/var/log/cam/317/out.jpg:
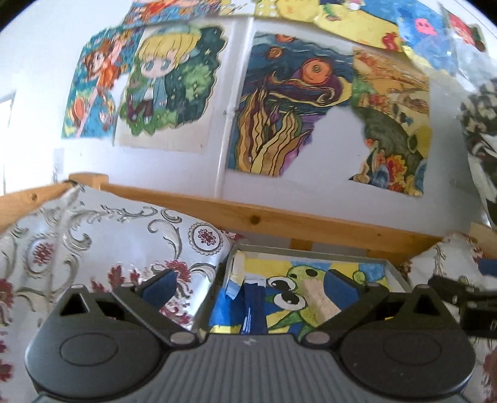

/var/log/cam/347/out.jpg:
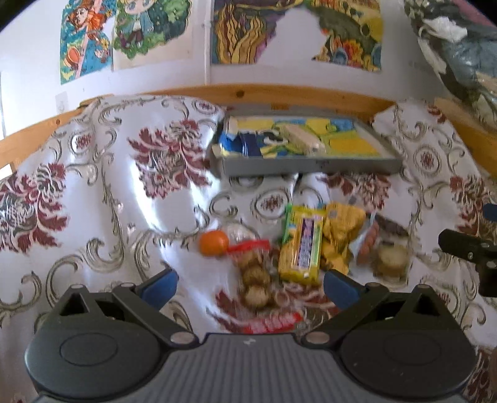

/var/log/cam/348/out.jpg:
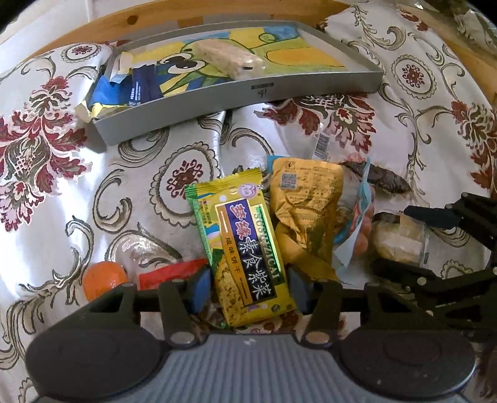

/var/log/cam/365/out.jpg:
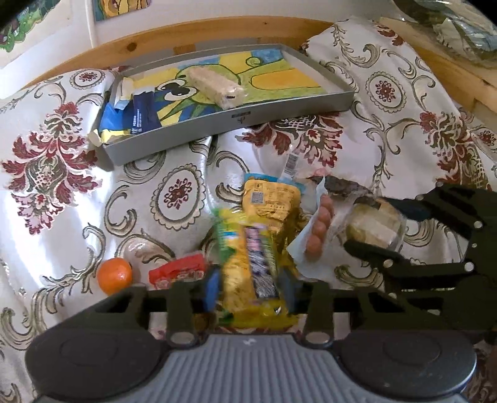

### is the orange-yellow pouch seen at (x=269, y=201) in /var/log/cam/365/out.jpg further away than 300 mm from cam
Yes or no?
No

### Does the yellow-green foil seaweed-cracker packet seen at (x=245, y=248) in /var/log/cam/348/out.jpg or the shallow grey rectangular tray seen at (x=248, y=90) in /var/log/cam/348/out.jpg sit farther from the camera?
The shallow grey rectangular tray

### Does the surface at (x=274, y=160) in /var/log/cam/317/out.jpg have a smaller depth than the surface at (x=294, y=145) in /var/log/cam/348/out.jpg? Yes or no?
No

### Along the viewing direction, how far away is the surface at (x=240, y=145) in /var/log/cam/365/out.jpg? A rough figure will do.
266 mm

